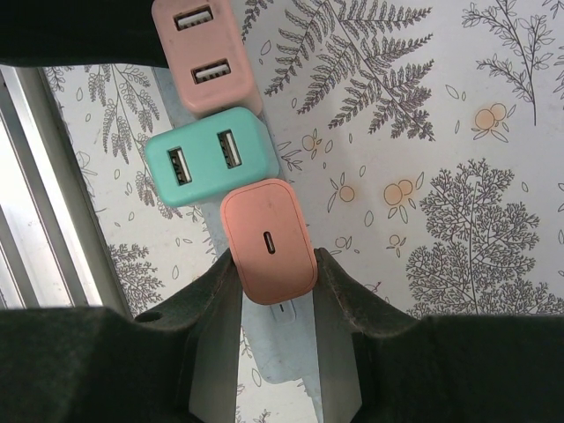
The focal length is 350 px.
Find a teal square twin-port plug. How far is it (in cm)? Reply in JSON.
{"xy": [212, 156], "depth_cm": 11.6}
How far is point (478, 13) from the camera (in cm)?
17.3
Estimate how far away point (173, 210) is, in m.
0.194
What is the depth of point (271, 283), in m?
0.123
